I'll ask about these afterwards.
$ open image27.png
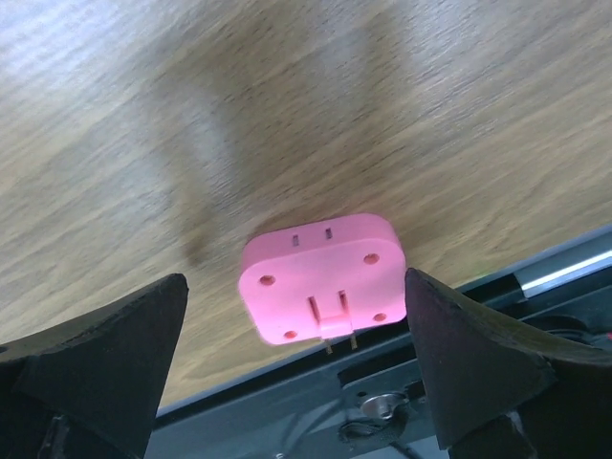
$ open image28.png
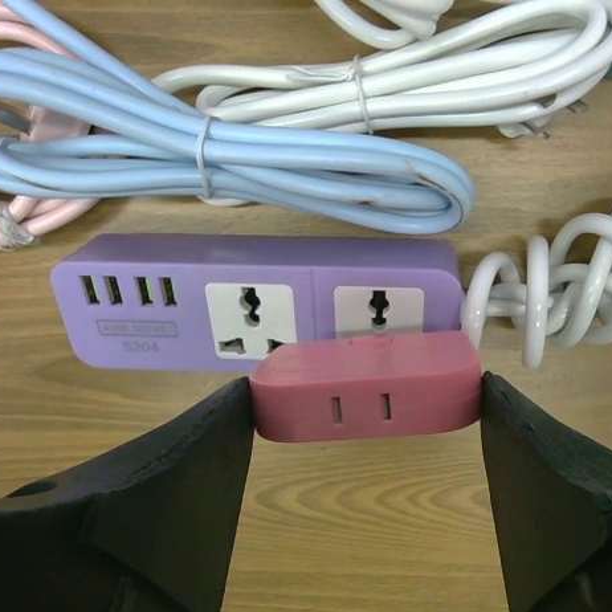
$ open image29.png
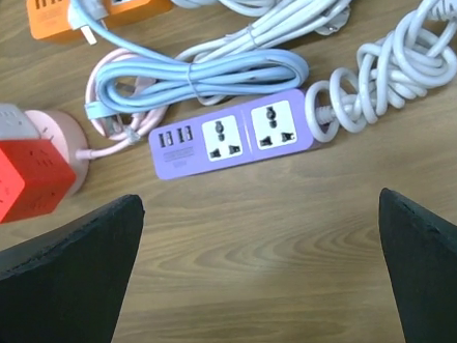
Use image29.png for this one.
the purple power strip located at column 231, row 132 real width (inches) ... 2
